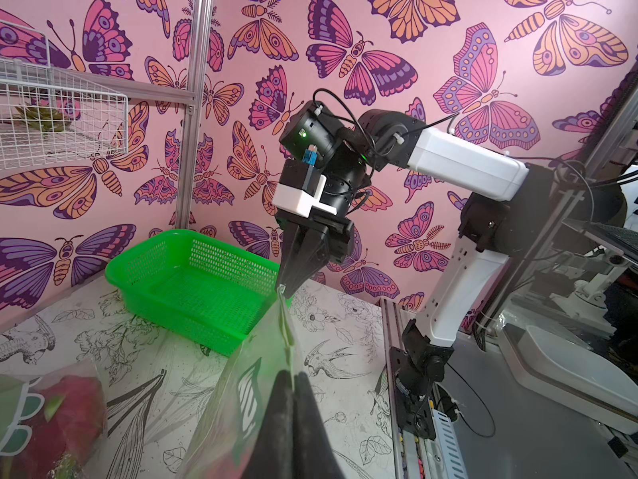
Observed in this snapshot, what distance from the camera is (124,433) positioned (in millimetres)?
368

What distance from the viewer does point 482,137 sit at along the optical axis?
2.303ft

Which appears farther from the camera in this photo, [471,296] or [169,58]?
[169,58]

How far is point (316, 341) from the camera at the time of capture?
0.648 m

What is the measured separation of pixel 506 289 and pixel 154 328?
36.20 inches

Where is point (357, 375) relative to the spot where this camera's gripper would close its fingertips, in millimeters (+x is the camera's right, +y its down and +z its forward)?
(89, 231, 508)

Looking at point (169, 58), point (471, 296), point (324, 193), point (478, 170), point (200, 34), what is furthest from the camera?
point (200, 34)

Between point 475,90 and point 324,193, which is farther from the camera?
point 475,90

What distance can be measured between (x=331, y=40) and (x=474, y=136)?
42.5 centimetres

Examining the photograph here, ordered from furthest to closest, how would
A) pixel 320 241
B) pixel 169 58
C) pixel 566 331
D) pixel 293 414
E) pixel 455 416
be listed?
pixel 566 331, pixel 169 58, pixel 455 416, pixel 320 241, pixel 293 414

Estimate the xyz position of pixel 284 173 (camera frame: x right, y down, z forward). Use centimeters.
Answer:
(-3.4, -6.0, 25.6)

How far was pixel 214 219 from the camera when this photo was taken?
907 millimetres

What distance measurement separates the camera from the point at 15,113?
0.365 m

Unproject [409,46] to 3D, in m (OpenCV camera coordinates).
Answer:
(0.214, -0.433, 0.659)

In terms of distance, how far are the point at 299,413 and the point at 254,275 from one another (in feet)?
2.138

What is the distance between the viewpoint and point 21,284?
0.460 m

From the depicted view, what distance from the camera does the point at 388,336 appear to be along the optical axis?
0.746 m

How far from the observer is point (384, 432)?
1.685 ft

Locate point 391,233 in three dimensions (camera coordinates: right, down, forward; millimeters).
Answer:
(211, -17, 822)

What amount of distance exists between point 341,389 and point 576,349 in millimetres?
701

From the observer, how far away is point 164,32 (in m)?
0.614

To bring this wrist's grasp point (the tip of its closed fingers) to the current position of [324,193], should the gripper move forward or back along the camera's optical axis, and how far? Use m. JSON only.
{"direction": "forward", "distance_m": 0.251}

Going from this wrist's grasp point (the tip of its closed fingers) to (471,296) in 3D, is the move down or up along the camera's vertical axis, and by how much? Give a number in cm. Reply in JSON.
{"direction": "down", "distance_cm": 4.6}

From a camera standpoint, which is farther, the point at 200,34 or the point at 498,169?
the point at 200,34

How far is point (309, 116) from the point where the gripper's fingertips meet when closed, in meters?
0.302

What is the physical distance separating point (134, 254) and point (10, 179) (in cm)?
22.9

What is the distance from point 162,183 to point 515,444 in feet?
3.438
